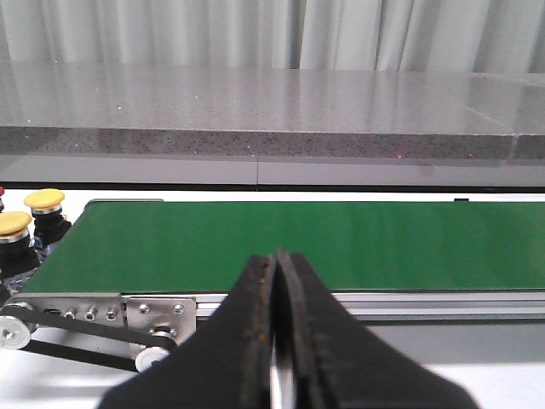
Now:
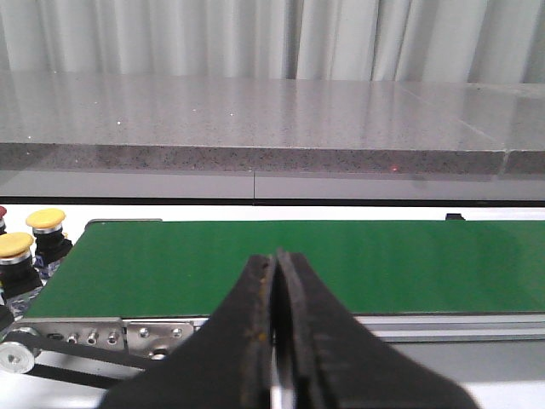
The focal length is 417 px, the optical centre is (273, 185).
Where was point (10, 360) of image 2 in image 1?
[5, 335]
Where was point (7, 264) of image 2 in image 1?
[5, 243]
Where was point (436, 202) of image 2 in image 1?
[443, 188]
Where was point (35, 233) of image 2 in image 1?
[33, 214]
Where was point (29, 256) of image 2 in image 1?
[27, 235]
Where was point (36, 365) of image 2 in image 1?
[31, 341]
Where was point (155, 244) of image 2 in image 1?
[156, 224]
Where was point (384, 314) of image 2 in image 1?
[392, 291]
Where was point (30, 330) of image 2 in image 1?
[26, 304]
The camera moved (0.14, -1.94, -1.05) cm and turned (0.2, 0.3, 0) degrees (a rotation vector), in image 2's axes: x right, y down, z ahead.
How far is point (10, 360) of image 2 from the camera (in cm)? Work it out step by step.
Match in image 1: (5, 335)
Lens distortion: small
Corrected for the turn = (5, 335) rotated by (-0.2, -0.3, 0) degrees = (2, 337)
Shift in y = 337 - 360 = -23 px
Pixels from centre = 337 - 185 = 152 px
Depth = (focal length × move down - pixels from centre × move ahead) / shift = (417 × (-1.94) - 152 × (-1.05)) / (-23) = (-808.98 - (-159.6)) / (-23) = -649.38 / (-23) = 28.2 cm
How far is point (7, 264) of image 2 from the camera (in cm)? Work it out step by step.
Match in image 1: (5, 243)
Lens distortion: small
Corrected for the turn = (5, 243) rotated by (-0.2, -0.3, 0) degrees = (2, 245)
Shift in y = 245 - 264 = -19 px
Pixels from centre = 245 - 185 = 60 px
Depth = (focal length × move down - pixels from centre × move ahead) / shift = (417 × (-1.94) - 60 × (-1.05)) / (-19) = (-808.98 - (-63)) / (-19) = -745.98 / (-19) = 39.3 cm
